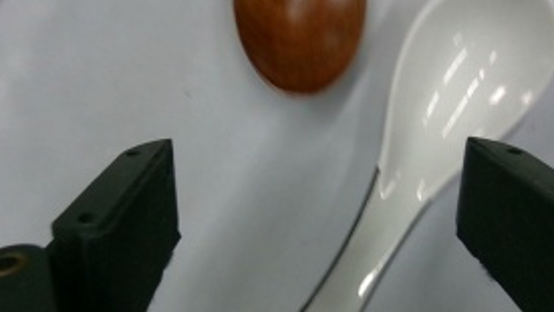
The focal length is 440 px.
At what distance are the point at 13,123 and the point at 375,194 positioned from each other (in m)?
0.12

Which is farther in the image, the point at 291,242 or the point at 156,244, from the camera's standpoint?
the point at 291,242

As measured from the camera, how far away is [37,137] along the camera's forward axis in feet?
0.49

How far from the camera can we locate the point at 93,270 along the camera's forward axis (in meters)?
0.06

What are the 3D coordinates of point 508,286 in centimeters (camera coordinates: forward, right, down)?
(8.6, 4.5, 2.6)

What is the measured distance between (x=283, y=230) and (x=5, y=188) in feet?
0.32

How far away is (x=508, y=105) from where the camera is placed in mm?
134

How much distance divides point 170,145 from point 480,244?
0.229 feet

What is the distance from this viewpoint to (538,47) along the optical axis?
134 mm

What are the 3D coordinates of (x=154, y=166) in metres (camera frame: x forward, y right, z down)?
(0.086, -0.024, 0.002)

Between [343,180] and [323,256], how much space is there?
26mm

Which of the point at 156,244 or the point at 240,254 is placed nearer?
the point at 156,244

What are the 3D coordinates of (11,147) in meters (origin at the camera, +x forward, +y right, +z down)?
(0.151, -0.091, -0.003)

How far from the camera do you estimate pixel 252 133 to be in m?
0.14

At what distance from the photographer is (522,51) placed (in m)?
0.14

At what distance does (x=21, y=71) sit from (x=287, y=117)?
3.68 inches

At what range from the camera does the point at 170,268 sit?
0.484 feet

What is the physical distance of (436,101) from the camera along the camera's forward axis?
5.32 inches

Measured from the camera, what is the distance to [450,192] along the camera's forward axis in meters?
0.14
